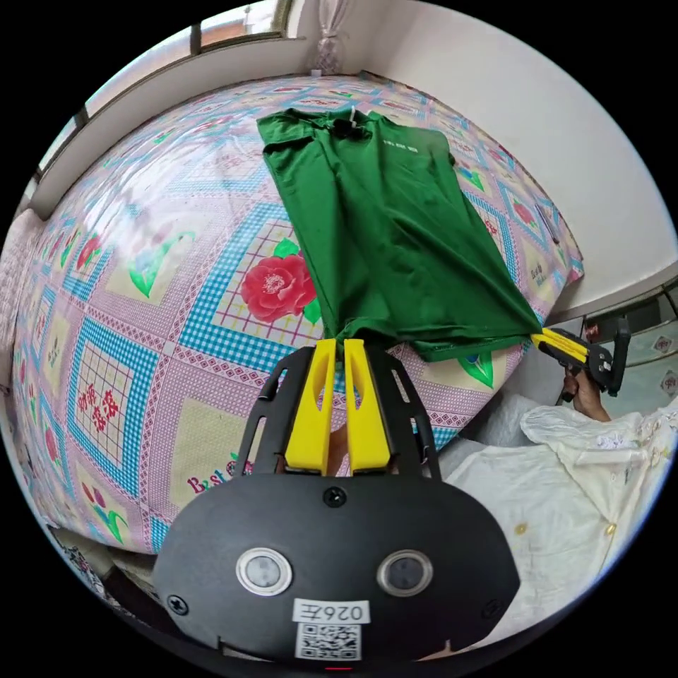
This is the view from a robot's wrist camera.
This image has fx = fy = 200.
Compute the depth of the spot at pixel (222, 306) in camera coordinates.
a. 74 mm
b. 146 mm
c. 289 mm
c
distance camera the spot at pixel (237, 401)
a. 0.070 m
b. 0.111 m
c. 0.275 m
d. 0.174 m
c
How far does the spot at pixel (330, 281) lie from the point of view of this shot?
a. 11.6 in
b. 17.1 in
a
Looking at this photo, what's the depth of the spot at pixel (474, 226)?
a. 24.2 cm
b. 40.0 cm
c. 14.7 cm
b
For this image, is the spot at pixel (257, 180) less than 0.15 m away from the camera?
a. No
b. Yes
a
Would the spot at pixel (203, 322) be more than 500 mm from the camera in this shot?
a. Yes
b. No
b
